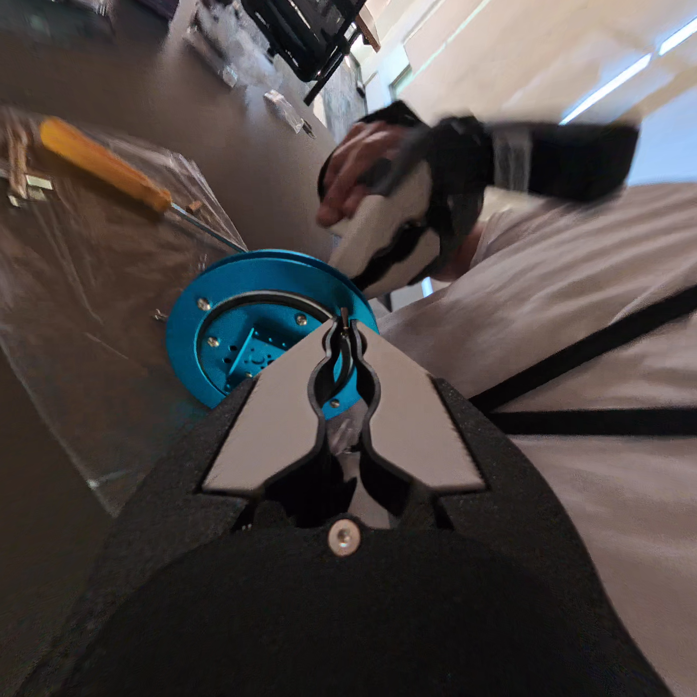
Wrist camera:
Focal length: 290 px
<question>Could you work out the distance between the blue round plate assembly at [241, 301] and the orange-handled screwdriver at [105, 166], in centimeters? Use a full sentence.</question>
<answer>From the blue round plate assembly at [241, 301] to the orange-handled screwdriver at [105, 166] it is 14.5 centimeters.</answer>
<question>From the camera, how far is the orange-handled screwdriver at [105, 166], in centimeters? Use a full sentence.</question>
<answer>From the lens, the orange-handled screwdriver at [105, 166] is about 18.8 centimeters away.</answer>
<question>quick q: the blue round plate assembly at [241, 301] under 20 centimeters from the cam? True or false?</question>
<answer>True</answer>
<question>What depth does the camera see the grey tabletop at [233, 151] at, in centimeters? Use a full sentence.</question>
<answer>In camera coordinates, the grey tabletop at [233, 151] has a depth of 31.3 centimeters.</answer>
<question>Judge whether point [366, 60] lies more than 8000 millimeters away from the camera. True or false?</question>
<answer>False</answer>
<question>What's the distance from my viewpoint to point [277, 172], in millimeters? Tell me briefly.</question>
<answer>Measured from the camera, point [277, 172] is 362 millimeters away.</answer>
